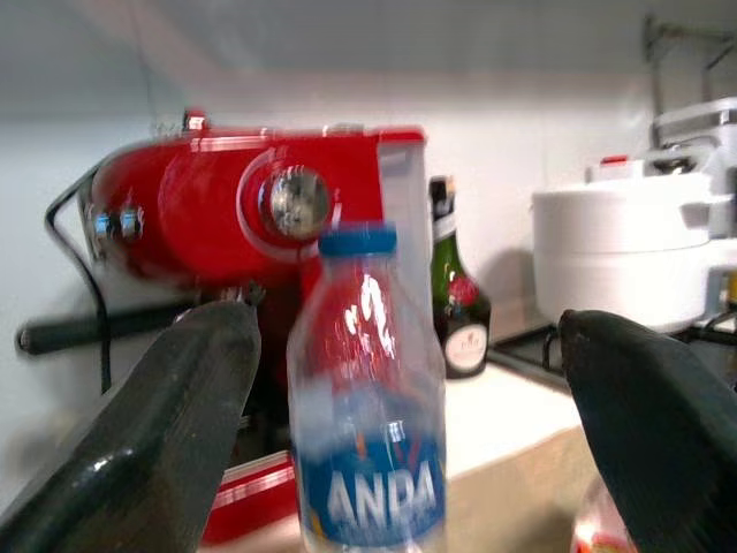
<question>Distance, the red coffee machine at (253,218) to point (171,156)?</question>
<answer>The distance from the red coffee machine at (253,218) to point (171,156) is 6.2 centimetres.</answer>
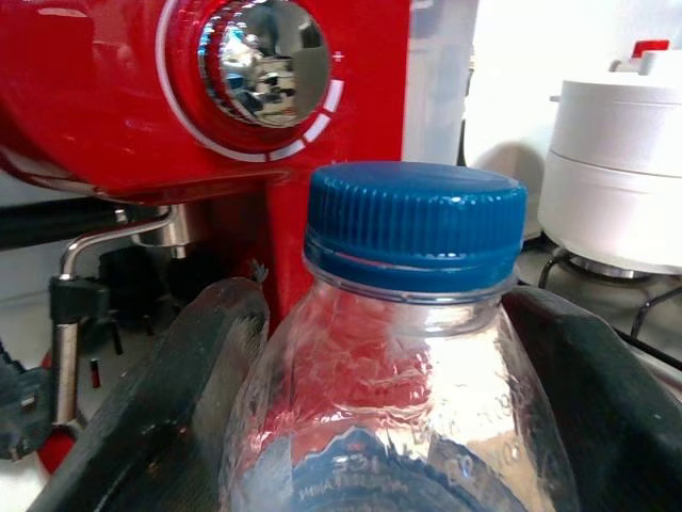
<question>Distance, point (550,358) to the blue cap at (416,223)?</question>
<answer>The distance from point (550,358) to the blue cap at (416,223) is 3.9 centimetres.</answer>
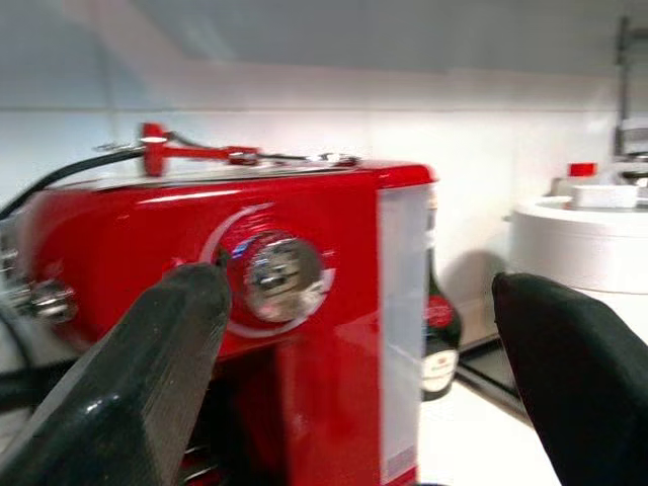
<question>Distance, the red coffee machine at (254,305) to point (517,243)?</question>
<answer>The distance from the red coffee machine at (254,305) to point (517,243) is 39.0 centimetres.</answer>
